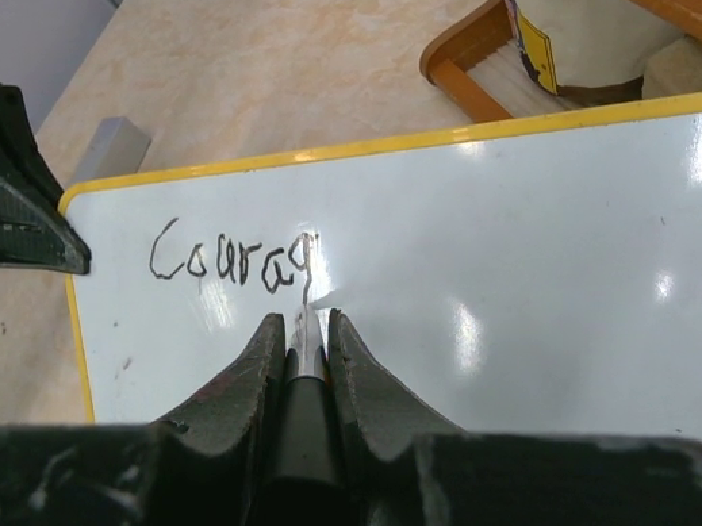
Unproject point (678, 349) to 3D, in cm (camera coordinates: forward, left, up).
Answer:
(17.2, -10.3, -2.7)

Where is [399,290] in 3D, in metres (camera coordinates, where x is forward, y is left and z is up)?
(0.211, -0.019, -0.011)

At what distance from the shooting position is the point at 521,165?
183mm

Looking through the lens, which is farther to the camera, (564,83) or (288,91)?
(288,91)

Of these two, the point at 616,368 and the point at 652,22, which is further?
the point at 652,22

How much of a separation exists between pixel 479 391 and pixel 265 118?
0.399 metres

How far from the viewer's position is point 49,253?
29.2cm

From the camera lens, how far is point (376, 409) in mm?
87

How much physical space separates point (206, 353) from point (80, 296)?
0.316 feet

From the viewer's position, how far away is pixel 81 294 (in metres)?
0.299

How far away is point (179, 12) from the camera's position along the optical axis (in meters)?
0.695

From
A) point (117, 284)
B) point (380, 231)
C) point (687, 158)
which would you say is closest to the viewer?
point (687, 158)

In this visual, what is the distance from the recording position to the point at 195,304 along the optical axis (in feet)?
0.858

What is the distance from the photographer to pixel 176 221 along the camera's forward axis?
259 millimetres

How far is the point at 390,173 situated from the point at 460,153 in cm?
2.8

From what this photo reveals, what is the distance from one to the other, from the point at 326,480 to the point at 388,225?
146 millimetres

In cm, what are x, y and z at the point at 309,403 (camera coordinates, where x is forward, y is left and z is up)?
(9.6, 0.8, -2.5)

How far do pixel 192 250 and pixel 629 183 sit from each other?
188 mm

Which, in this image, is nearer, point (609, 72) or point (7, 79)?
point (609, 72)

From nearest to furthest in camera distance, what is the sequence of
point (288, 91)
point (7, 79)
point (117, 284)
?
point (117, 284) < point (288, 91) < point (7, 79)

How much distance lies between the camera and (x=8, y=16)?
699 mm

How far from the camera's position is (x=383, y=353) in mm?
219

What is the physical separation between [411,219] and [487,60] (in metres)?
0.288
